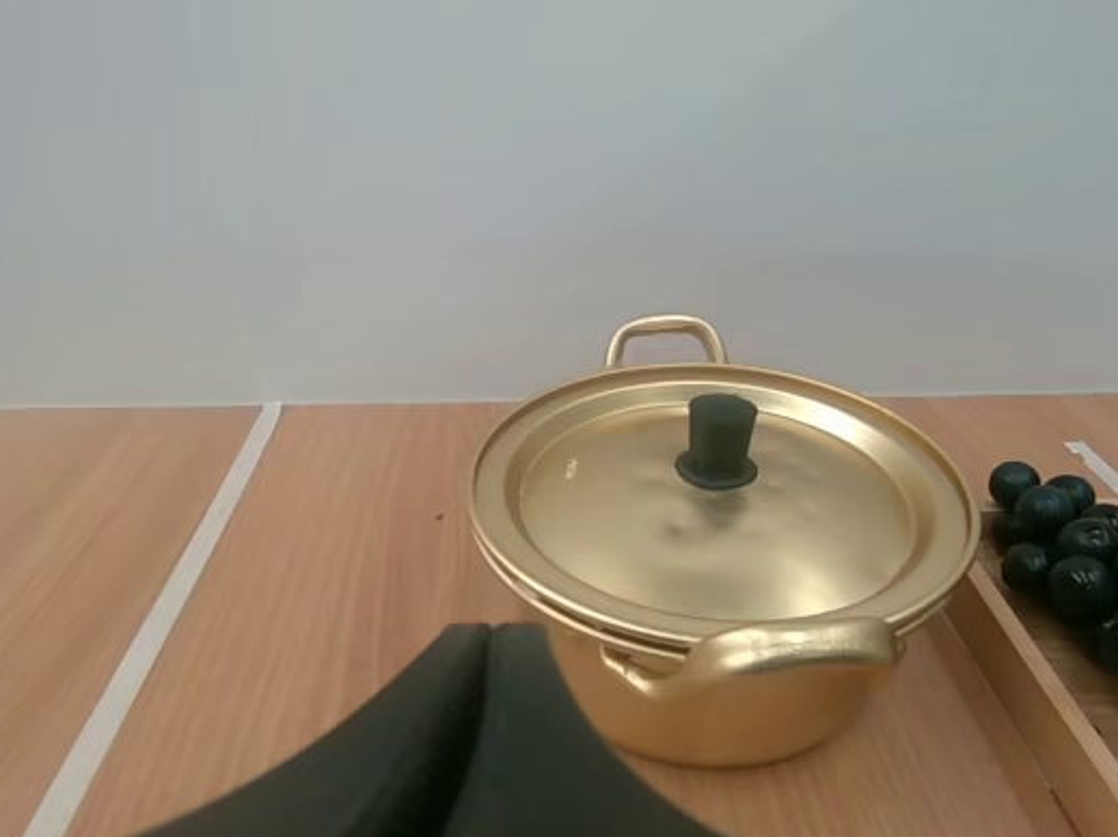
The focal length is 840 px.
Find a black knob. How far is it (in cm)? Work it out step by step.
Pixel: (715, 462)
Opposite edges: (716, 395), (716, 488)
Span in the image = 488 − 395 = 93 px
Actual span ≈ 3.1 cm
Distance = focal length × actual span ÷ span in the image = 840 × 3.1 ÷ 93 = 28.0 cm
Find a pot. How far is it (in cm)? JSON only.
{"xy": [730, 538], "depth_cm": 26.1}
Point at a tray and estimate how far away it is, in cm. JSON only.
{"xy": [1084, 721], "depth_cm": 26.4}
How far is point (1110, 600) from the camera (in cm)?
29.1
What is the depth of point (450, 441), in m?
0.46
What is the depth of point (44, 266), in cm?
44.3
